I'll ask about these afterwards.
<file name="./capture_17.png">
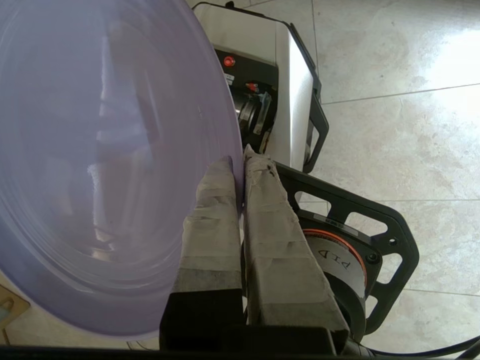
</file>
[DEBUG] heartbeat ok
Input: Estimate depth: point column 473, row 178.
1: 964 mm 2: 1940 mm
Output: 1
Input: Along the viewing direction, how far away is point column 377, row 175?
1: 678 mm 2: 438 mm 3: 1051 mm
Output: 3
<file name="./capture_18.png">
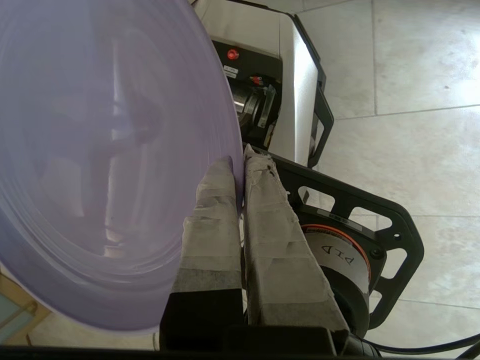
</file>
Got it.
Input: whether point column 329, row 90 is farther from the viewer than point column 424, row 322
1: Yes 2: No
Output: 2
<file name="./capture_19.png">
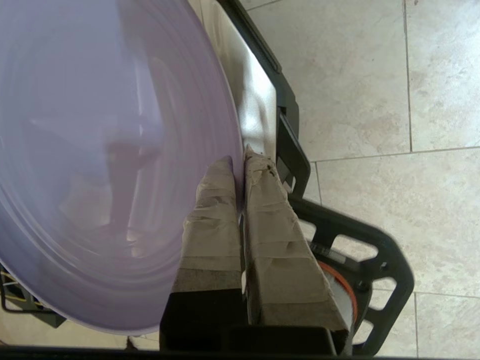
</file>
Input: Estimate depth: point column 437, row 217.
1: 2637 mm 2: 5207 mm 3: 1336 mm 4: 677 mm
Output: 4
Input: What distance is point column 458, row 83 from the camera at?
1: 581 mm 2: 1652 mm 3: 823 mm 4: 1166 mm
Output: 1
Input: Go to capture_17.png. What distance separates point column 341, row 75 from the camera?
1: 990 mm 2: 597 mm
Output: 1
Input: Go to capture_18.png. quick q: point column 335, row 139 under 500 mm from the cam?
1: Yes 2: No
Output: 2
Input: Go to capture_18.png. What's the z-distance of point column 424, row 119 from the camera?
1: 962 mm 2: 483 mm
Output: 1
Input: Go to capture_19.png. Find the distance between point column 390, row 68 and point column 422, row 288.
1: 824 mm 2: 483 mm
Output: 2
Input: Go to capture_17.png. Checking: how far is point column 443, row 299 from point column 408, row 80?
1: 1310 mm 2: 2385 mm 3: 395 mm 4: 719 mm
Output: 4
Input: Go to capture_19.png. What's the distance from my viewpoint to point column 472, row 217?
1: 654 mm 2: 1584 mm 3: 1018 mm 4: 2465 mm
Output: 1
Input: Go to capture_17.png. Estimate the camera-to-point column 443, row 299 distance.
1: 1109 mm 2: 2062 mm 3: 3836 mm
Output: 1
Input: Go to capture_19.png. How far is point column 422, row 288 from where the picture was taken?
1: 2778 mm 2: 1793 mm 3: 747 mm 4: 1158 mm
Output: 3
